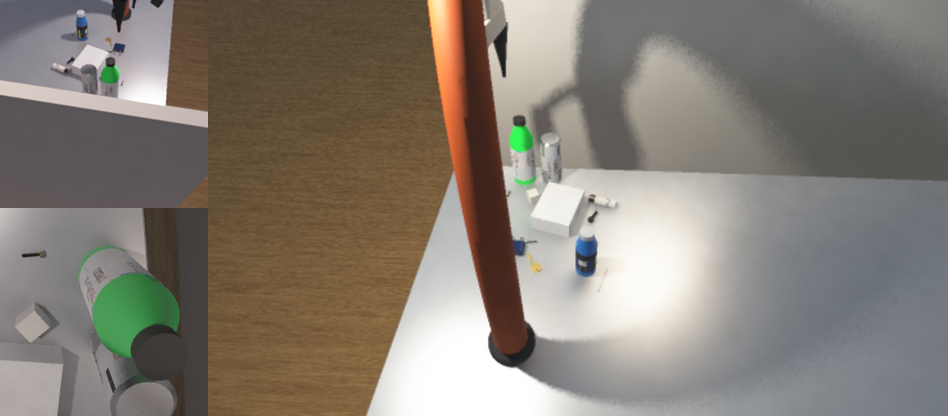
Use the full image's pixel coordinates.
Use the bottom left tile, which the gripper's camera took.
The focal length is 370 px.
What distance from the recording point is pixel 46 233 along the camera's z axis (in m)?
0.36

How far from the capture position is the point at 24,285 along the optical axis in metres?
0.38

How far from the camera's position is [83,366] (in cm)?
41.9

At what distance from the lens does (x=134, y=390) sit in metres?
0.28

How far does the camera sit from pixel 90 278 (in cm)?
31.6
